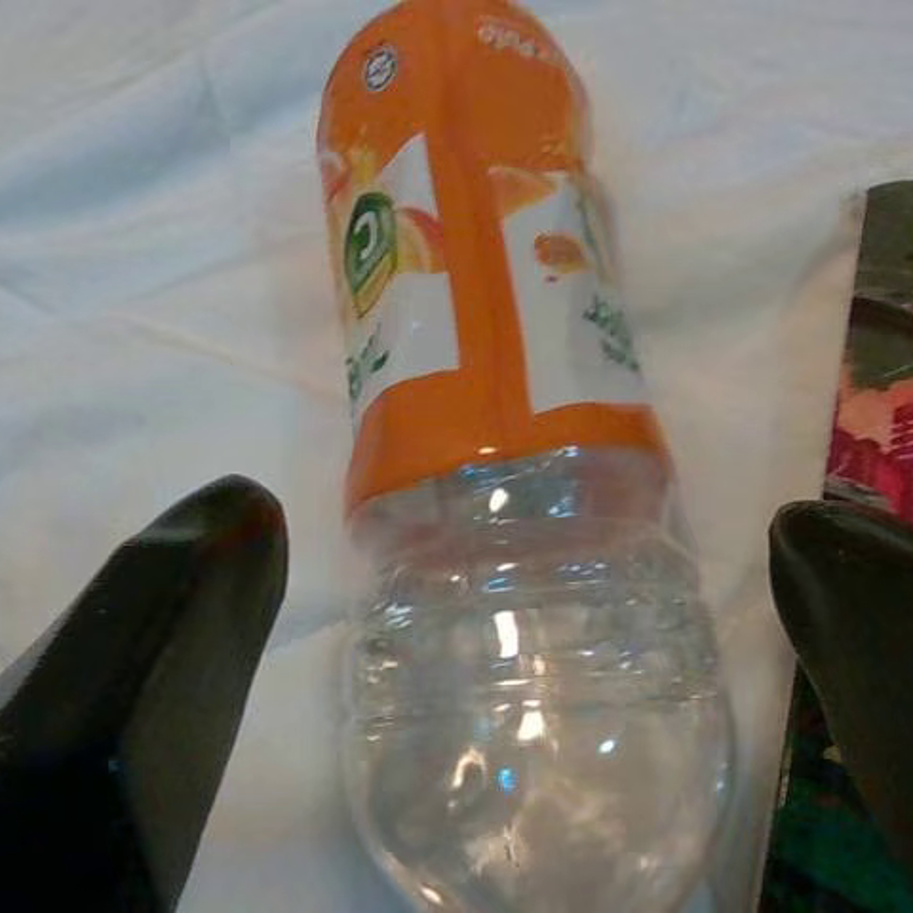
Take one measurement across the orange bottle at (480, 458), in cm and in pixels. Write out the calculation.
True span ≈ 5.0 cm
Edge pixels: (350, 465), (668, 450)
Span in pixels = √((668 − 350)² + (465 − 450)²) = 318 px
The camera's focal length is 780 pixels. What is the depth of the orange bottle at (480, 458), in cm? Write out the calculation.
Distance from the camera = focal length × true span / span in pixels = 780 × 5.0 / 318 = 12.3 cm
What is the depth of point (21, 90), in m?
0.237
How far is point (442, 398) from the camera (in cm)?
11.6
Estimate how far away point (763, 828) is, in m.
0.112
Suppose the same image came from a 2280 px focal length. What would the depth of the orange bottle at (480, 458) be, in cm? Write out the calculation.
Distance from the camera = focal length × true span / span in pixels = 2280 × 5.0 / 318 = 35.8 cm
